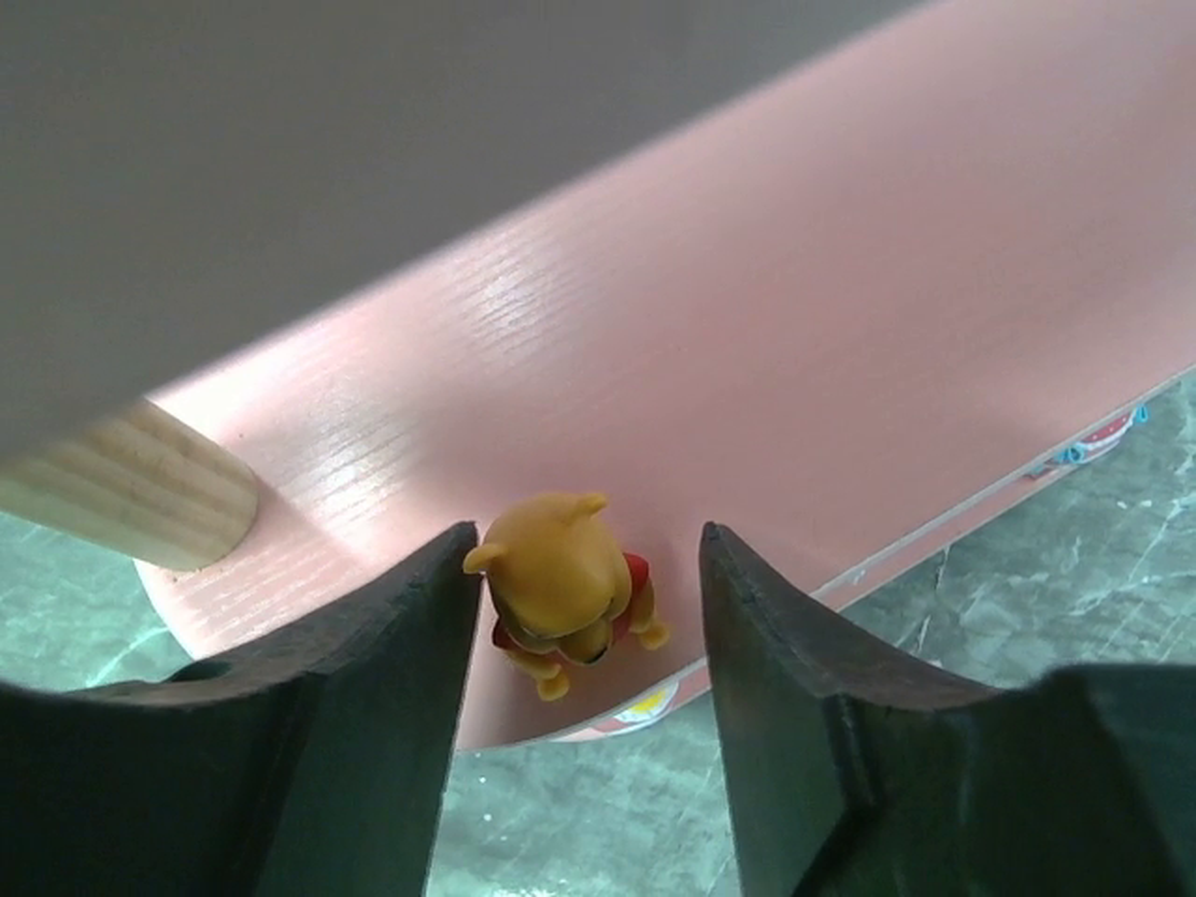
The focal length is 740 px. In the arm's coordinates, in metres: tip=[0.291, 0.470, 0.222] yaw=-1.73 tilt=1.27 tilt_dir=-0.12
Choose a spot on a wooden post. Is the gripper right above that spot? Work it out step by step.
Wooden post: pixel (131, 490)
Where the gripper would land: (586, 535)
Offset right in the image ≈ -0.084 m
Offset up in the image ≈ 0.005 m
Image right, in the arm's axes = (cos(yaw), sin(yaw)) = (cos(-1.73), sin(-1.73)) = (-0.159, -0.987)
Image up, in the arm's axes = (-sin(yaw), cos(yaw)) = (0.987, -0.159)
Move = offset right * image right + offset up * image up = -0.084 * (-0.159, -0.987) + 0.005 * (0.987, -0.159) = (0.018, 0.082) m
Goal = tip + move = (0.291, 0.470) + (0.018, 0.082) = (0.309, 0.552) m
Distance to move = sqrt(0.018^2 + 0.082^2) = 0.084 m
Lined up (within 0.02 m)? 0.084 >= 0.02, so no
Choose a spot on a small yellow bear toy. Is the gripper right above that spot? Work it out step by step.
Small yellow bear toy: pixel (557, 580)
Where the gripper would land: (586, 535)
Offset right in the image ≈ 0.000 m
Offset up in the image ≈ -0.015 m
Image right, in the arm's axes = (cos(yaw), sin(yaw)) = (cos(-1.73), sin(-1.73)) = (-0.159, -0.987)
Image up, in the arm's axes = (-sin(yaw), cos(yaw)) = (0.987, -0.159)
Move = offset right * image right + offset up * image up = 0.000 * (-0.159, -0.987) + (-0.015) * (0.987, -0.159) = (-0.015, 0.002) m
Goal = tip + move = (0.291, 0.470) + (-0.015, 0.002) = (0.276, 0.472) m
Distance to move = sqrt((-0.015)^2 + 0.002^2) = 0.015 m
Lined up (within 0.02 m)? 0.015 < 0.02, so yes
